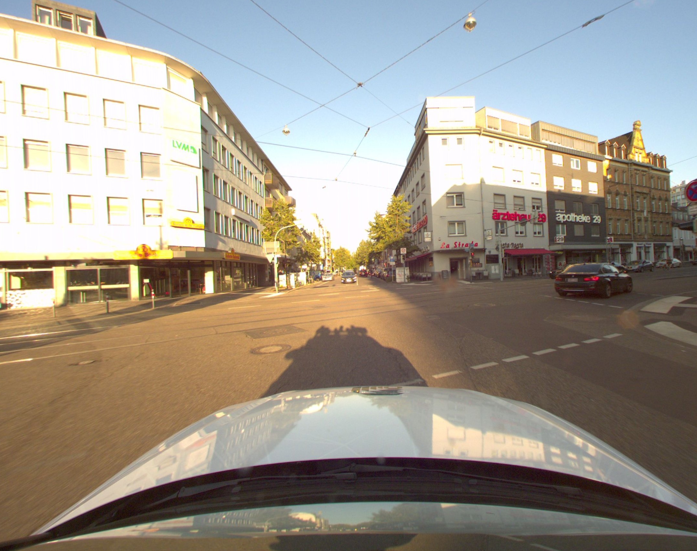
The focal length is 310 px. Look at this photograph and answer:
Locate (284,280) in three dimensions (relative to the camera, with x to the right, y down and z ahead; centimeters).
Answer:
(-660, 45, 3370)

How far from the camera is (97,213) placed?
2060cm

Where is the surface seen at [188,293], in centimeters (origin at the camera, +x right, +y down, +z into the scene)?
(-1166, 125, 2410)

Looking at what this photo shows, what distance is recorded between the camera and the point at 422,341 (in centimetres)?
623

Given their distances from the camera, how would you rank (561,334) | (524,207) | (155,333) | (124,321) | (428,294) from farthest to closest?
(524,207), (428,294), (124,321), (155,333), (561,334)

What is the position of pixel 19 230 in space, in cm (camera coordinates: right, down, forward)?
(-1859, -255, 1929)

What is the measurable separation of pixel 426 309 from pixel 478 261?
25.0 m

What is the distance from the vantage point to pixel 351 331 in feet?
24.3

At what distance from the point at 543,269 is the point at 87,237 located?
142 feet

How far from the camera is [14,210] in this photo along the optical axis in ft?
63.1

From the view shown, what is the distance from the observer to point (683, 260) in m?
43.4

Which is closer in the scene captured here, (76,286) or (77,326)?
(77,326)

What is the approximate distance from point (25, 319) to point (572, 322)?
21552 mm

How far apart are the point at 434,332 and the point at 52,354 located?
7881 millimetres

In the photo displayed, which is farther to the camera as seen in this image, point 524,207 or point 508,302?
point 524,207

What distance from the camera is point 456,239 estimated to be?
32854 mm

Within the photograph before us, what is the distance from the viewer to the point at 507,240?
34.2 meters

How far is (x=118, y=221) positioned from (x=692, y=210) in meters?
27.9

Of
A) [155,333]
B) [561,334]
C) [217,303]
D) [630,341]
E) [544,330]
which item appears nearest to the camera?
[630,341]

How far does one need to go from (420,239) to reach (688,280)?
26181mm

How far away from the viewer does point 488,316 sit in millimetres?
8740

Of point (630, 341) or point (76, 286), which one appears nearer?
point (630, 341)

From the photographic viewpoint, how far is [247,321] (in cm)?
998
